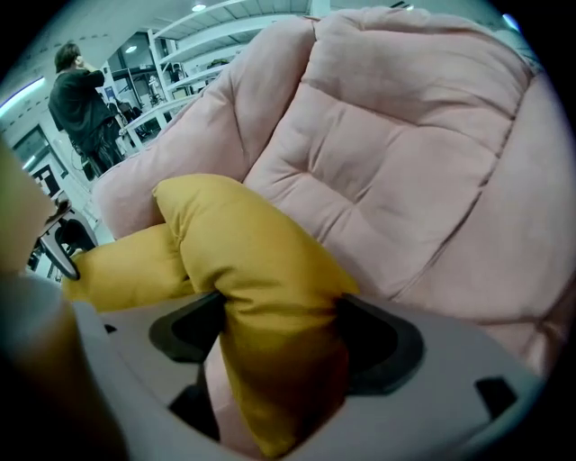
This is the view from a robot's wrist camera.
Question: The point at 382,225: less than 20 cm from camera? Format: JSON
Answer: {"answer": true}

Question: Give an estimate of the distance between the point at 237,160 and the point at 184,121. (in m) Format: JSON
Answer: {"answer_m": 0.142}

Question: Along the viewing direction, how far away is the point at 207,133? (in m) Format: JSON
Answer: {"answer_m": 0.211}

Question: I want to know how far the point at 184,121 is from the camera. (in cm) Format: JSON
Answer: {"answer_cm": 19.5}

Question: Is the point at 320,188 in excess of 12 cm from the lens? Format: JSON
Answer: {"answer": true}

